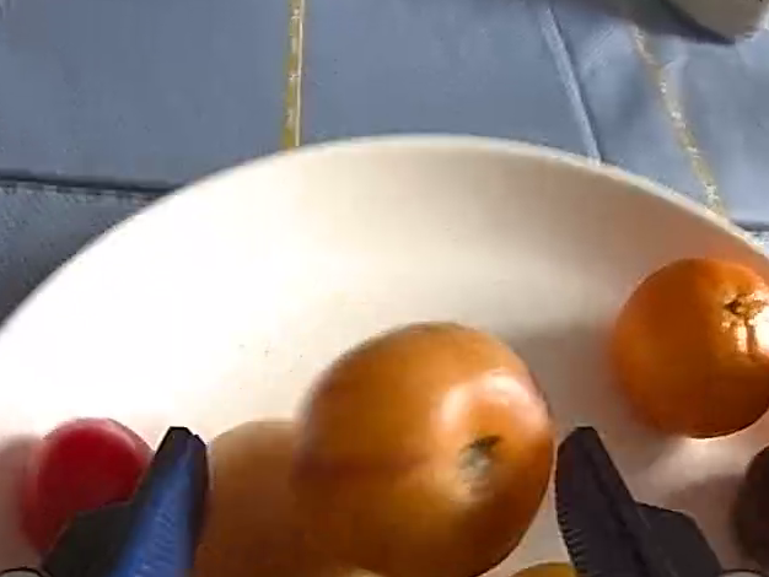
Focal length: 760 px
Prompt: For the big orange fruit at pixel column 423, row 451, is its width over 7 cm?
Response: No.

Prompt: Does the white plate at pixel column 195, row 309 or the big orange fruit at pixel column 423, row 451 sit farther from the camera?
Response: That's the white plate.

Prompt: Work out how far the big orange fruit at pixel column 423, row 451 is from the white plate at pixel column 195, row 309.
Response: Close to 3.3 in.

